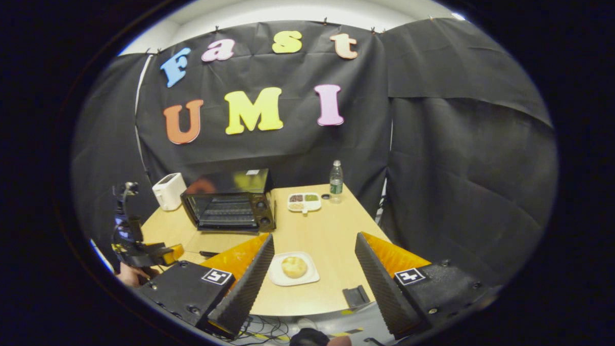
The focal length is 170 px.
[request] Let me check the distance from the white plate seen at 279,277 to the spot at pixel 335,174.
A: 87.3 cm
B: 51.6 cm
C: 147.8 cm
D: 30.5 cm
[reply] B
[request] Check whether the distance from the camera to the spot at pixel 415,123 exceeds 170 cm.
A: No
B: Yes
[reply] A
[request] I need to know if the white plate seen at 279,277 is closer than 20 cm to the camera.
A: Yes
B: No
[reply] B
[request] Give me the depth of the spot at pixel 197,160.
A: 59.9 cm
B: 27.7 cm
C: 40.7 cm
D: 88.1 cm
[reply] D
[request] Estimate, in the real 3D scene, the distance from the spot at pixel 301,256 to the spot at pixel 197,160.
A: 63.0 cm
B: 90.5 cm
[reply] B
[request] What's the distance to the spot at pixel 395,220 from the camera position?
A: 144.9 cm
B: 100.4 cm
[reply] B
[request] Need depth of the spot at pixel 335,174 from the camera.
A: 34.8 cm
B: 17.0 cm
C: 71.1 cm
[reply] C
